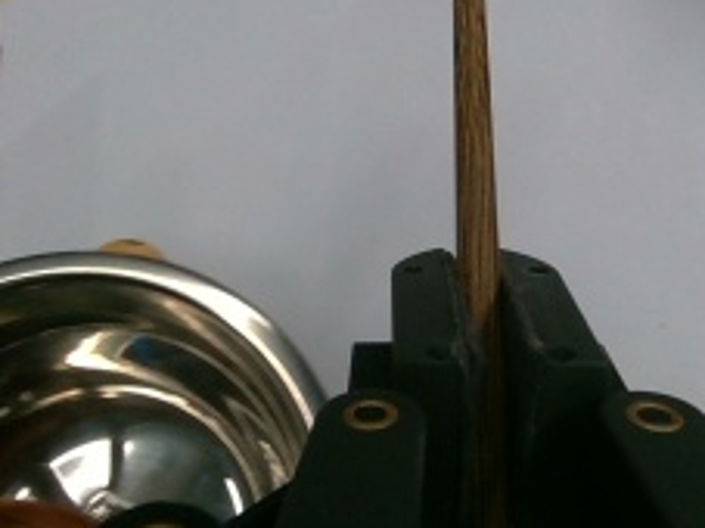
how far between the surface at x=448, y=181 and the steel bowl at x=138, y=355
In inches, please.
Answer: 4 in
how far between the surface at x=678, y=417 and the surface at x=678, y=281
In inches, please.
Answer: 6 in
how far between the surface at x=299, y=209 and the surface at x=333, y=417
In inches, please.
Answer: 6 in
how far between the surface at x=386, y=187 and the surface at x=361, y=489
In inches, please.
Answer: 7 in
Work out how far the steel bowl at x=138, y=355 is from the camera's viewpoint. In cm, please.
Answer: 18 cm
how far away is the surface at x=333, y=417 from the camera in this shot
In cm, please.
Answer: 7 cm
